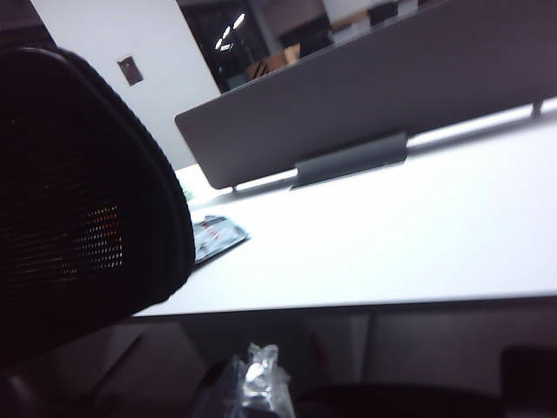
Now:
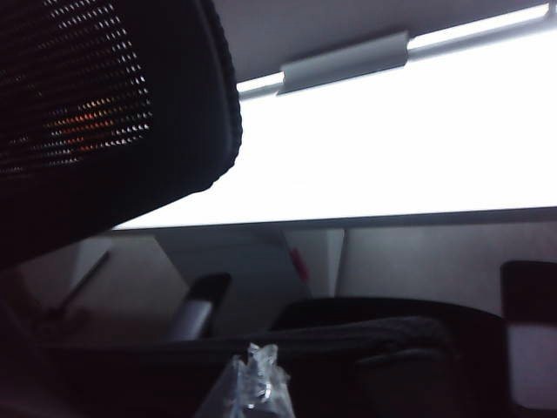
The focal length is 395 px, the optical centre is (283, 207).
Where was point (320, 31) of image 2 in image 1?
[329, 133]
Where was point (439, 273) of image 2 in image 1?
[466, 360]
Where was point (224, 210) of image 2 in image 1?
[236, 299]
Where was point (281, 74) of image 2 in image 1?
[295, 170]
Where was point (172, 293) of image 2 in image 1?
[198, 380]
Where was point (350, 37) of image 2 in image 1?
[356, 137]
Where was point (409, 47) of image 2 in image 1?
[408, 145]
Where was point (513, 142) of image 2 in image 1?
[494, 236]
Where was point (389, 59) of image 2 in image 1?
[392, 155]
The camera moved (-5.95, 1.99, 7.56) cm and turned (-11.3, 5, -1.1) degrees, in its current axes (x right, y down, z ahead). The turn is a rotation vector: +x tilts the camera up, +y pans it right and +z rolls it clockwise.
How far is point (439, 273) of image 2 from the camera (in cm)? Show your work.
Same point in image 1: (466, 360)
Lens distortion: small
Corrected for the turn = (466, 360) rotated by (11.3, -5, 1.1) degrees = (415, 275)
Disparity in x = 415 - 439 = -24 px
Pixels from centre = 415 - 283 = 132 px
Depth = (focal length * move right - pixels from centre * move ahead) / disparity = (395 * (-5.95) - 132 * 7.56) / (-24) = (-2350.25 - 997.92) / (-24) = -3348.17 / (-24) = 139.5 cm
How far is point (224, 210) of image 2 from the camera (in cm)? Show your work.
Same point in image 1: (236, 299)
Lens distortion: small
Corrected for the turn = (236, 299) rotated by (11.3, -5, 1.1) degrees = (201, 219)
Disparity in x = 201 - 224 = -23 px
Pixels from centre = 201 - 283 = -82 px
Depth = (focal length * move right - pixels from centre * move ahead) / disparity = (395 * (-5.95) - (-82) * 7.56) / (-23) = (-2350.25 - (-619.92)) / (-23) = -1730.33 / (-23) = 75.2 cm
